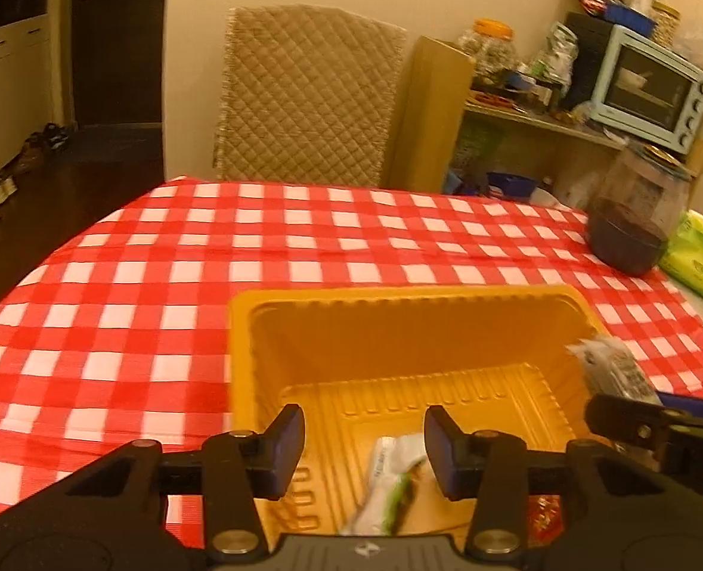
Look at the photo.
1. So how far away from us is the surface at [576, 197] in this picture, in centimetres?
Around 128.8 cm.
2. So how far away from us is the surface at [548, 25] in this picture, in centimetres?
Around 113.5 cm.
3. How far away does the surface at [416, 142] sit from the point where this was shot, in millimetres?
Around 1187 mm.
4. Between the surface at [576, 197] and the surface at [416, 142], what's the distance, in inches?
Around 22.3 in.
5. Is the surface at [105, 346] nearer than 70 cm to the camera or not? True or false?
True.
